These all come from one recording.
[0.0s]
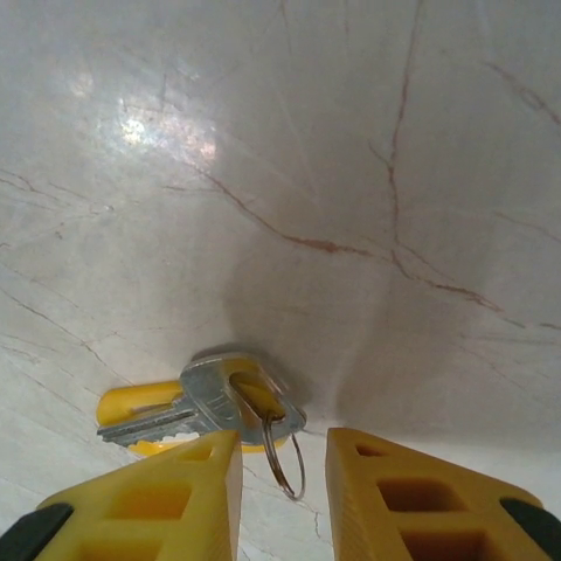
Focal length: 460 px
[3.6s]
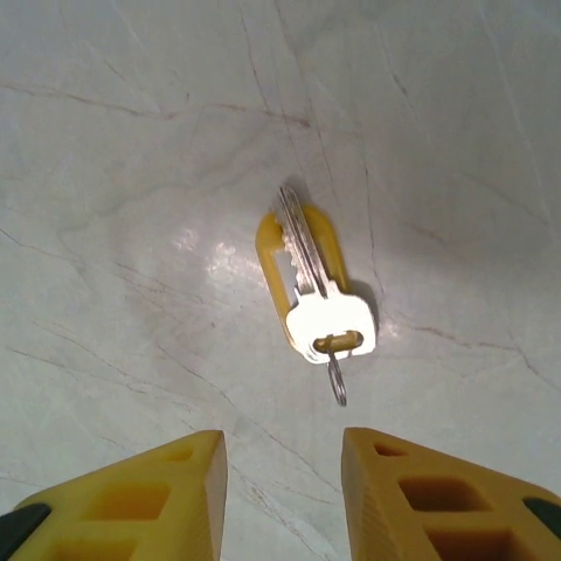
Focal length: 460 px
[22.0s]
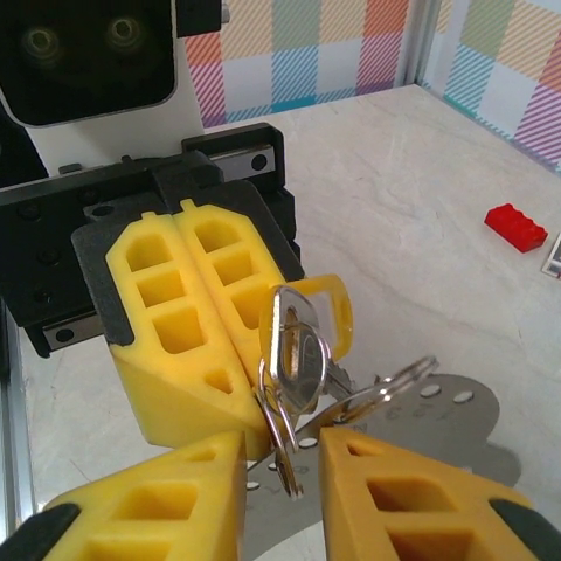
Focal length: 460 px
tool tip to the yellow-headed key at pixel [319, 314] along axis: 27 mm
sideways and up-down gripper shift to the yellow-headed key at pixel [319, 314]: Right by 9 mm, up by 17 mm
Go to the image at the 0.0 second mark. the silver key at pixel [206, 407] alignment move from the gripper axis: Left by 16 mm, up by 8 mm
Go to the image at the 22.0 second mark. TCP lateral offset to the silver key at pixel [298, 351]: Right by 3 mm
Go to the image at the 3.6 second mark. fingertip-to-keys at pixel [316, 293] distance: 50 mm
